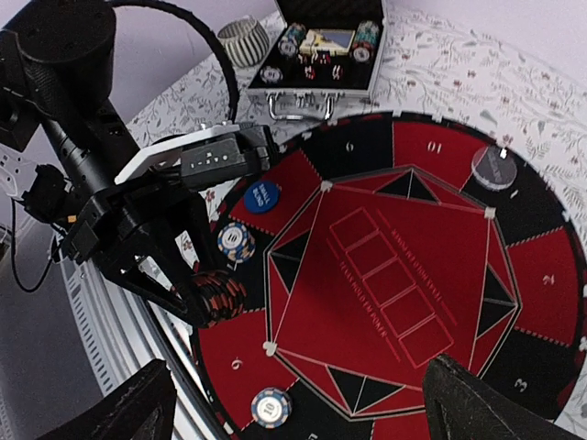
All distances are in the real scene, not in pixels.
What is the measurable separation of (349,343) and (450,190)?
8.23 inches

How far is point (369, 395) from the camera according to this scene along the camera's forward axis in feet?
0.87

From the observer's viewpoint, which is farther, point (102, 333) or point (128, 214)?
point (102, 333)

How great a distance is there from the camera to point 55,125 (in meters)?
0.17

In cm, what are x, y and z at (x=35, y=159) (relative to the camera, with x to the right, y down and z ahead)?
(-60.9, -13.6, 54.9)

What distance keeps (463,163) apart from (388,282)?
179 mm

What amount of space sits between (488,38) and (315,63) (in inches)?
13.37

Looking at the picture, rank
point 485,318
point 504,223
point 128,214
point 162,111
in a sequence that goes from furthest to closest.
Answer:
point 162,111, point 504,223, point 485,318, point 128,214

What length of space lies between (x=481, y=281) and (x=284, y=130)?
1.099 feet

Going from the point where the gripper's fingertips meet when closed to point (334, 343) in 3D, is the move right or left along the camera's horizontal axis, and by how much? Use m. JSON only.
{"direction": "right", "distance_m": 0.039}

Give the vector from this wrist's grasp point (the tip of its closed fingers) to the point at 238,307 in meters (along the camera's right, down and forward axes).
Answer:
(-0.040, 0.010, 0.116)

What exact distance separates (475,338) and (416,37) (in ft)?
1.68

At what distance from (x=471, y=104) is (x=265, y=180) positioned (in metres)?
0.32

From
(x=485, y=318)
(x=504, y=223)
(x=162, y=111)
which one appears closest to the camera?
(x=485, y=318)

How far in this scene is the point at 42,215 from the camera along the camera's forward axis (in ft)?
1.31

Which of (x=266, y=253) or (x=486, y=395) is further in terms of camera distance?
(x=266, y=253)

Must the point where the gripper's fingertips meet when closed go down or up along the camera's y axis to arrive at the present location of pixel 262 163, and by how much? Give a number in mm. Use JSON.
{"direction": "up", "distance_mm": 80}

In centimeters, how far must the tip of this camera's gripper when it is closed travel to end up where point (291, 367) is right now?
23.0

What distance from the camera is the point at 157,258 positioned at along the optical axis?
0.567ft

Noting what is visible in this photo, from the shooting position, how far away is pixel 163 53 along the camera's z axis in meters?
0.62

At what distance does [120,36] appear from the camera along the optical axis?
0.53 m

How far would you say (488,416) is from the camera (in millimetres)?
53

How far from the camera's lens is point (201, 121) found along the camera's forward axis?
20.61 inches

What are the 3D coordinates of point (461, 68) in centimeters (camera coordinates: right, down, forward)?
(27.4, -24.6, 42.3)

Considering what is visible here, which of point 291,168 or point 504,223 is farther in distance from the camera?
point 291,168

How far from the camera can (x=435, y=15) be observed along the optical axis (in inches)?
19.94

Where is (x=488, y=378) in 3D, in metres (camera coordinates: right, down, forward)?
(0.190, 0.157, 0.238)
